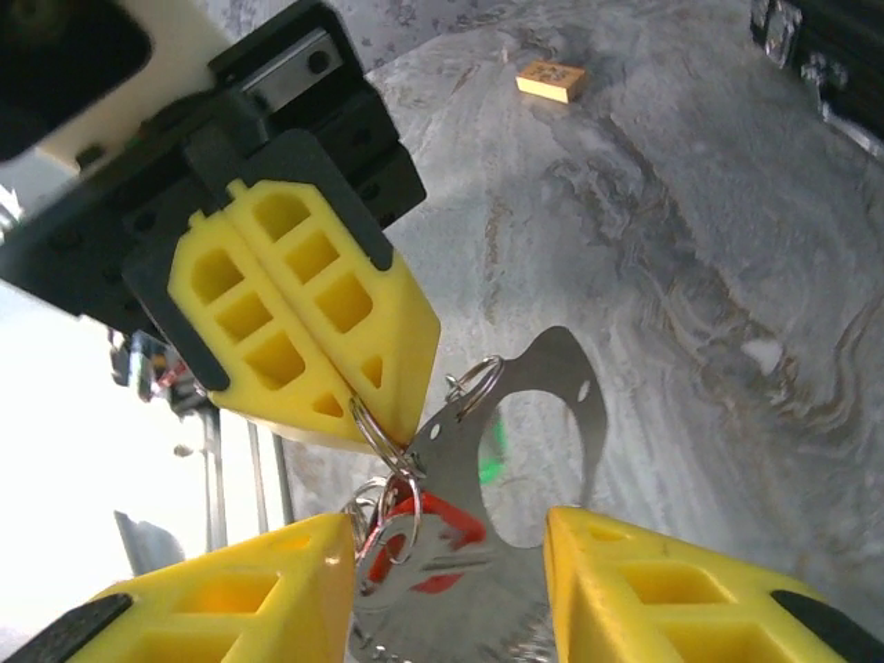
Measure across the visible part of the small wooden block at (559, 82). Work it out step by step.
True span ≈ 6.4 cm
Edges: (519, 74), (585, 88)
Span in the image = √((585 − 519)² + (88 − 74)²) = 67 px
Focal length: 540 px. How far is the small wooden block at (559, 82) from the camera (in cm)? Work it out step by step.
Distance = focal length × true span / span in the image = 540 × 6.4 / 67 = 51.6 cm
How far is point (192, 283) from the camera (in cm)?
11.7
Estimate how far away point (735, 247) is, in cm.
34.0
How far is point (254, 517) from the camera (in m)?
0.348
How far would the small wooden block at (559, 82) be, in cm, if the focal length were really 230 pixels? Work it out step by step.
Distance = focal length × true span / span in the image = 230 × 6.4 / 67 = 22.0 cm
